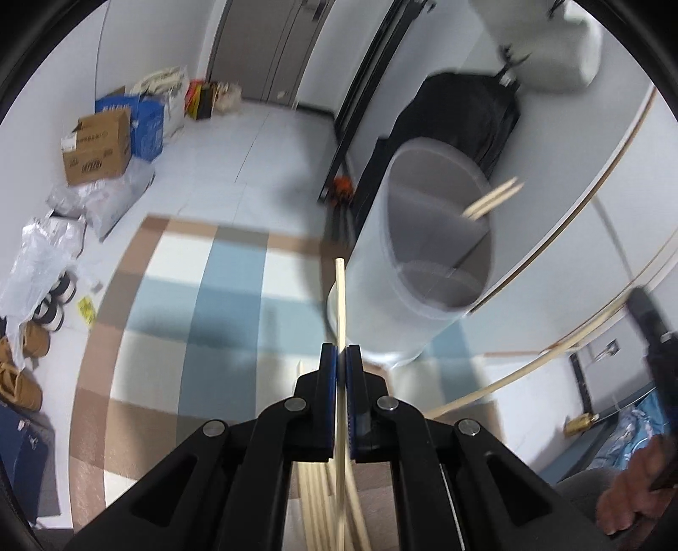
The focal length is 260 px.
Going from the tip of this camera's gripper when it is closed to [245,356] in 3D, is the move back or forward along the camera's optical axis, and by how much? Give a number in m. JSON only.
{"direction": "forward", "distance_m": 0.071}

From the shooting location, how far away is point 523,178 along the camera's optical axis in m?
0.335

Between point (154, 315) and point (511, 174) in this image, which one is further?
point (511, 174)

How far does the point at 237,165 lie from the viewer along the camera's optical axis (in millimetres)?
1080

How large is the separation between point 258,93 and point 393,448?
8.312ft

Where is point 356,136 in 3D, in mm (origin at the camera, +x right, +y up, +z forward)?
(97, 833, 1250)

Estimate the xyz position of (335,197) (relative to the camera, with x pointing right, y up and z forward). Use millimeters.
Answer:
(-13, 390, 1061)

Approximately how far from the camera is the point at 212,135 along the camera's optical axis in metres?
1.190

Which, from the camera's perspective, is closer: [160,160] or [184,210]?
[184,210]

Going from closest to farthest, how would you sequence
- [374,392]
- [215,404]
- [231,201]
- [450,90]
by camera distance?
[374,392]
[215,404]
[450,90]
[231,201]

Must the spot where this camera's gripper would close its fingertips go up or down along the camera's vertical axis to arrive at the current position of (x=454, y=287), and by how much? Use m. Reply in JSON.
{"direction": "up", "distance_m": 0.036}

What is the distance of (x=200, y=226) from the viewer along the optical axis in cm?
26.3

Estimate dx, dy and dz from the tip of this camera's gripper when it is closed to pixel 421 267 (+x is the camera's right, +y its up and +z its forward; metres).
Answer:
(0.058, 0.050, 0.044)

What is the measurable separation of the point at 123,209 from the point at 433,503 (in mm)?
1059

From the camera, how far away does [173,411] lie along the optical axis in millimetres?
150

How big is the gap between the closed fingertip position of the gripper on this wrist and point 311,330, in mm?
112

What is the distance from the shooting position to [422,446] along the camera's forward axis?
0.058m

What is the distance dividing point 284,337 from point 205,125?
1.676 m

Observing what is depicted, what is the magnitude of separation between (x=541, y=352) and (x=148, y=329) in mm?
1368

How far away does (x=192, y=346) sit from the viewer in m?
0.188

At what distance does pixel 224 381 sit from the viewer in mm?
182

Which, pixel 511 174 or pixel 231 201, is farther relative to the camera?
pixel 231 201

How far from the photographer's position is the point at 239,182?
1.005 m

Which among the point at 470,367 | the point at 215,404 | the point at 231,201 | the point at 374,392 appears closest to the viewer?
the point at 374,392

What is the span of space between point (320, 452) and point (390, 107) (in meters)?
1.206

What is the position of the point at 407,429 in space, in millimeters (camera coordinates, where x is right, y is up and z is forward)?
(20, -40, 65)

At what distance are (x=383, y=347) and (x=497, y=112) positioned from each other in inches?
15.85
